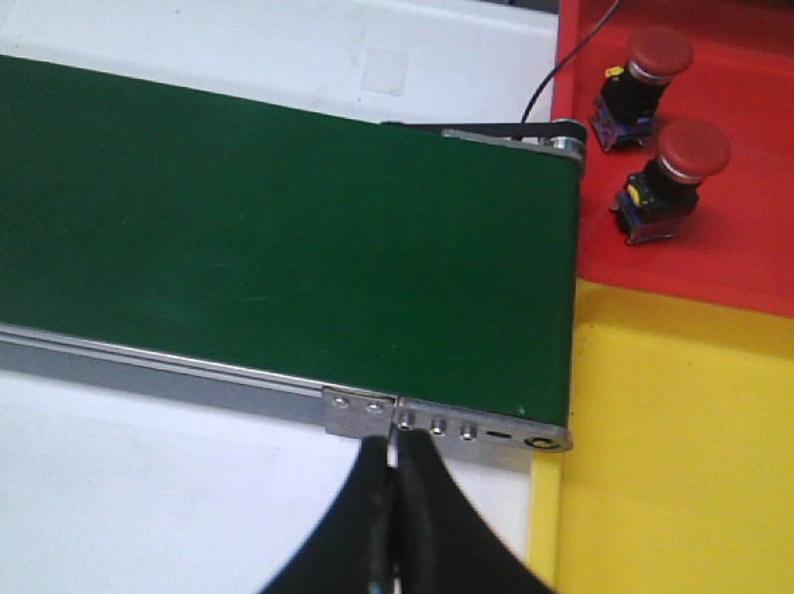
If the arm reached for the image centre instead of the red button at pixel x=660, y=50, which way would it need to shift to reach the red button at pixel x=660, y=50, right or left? right
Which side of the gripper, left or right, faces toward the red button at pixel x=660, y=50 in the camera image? right
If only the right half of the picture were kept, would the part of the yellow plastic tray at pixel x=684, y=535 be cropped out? no
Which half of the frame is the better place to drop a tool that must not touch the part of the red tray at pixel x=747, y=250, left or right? left
